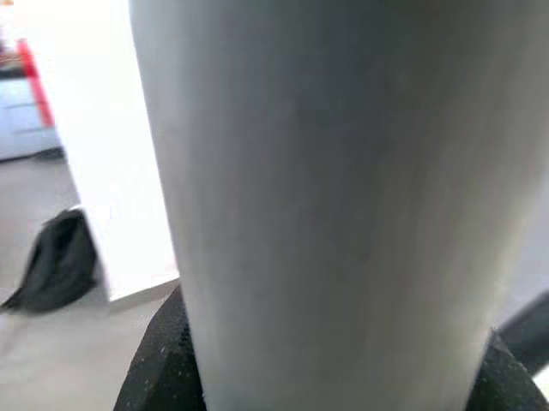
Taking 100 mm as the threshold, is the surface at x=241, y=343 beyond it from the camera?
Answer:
no
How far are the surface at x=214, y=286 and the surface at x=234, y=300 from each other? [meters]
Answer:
0.005 m
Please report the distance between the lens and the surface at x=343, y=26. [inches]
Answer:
1.9 in
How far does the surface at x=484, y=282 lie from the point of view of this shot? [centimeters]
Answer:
6.1 cm
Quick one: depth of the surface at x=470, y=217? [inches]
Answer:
2.2 in
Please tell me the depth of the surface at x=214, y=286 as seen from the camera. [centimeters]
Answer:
6.3 cm
